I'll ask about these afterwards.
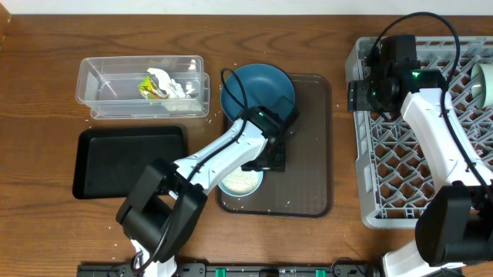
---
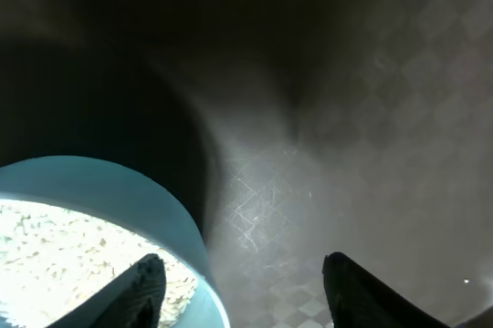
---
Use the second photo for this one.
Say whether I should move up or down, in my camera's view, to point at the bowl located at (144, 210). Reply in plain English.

Pointing the TCP at the bowl located at (144, 210) means moving it in the image up.

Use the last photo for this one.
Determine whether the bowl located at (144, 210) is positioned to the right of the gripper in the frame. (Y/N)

N

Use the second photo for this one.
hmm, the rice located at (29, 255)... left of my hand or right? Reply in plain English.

With respect to the fingers, the rice located at (29, 255) is located on the left.

